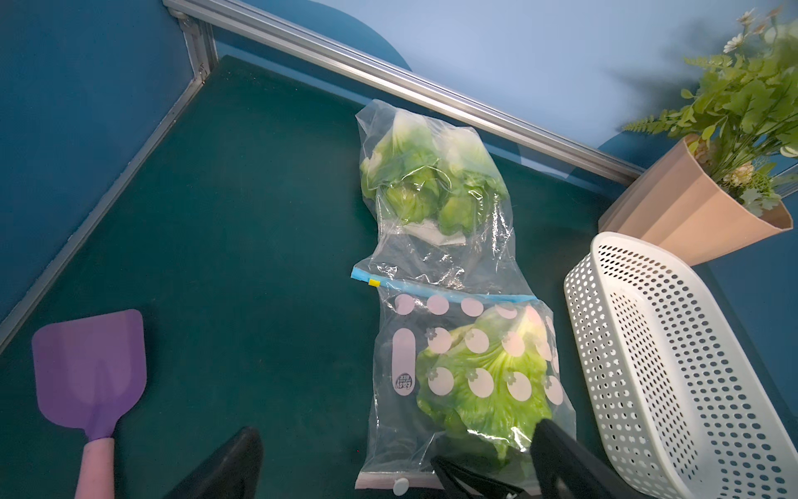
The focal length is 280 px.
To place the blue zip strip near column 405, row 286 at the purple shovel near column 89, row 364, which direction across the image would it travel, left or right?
left
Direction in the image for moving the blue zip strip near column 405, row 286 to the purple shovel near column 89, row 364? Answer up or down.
down
